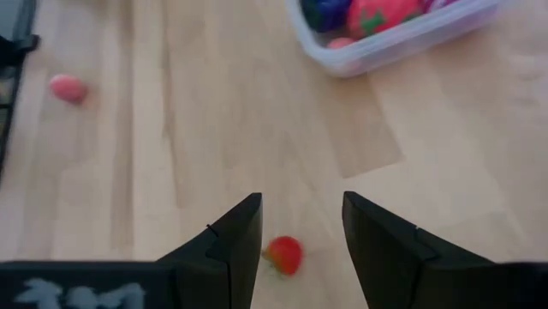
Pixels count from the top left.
Determine whether the strawberry at <282, 253> is wider than 1.5 cm. True or false?
True.

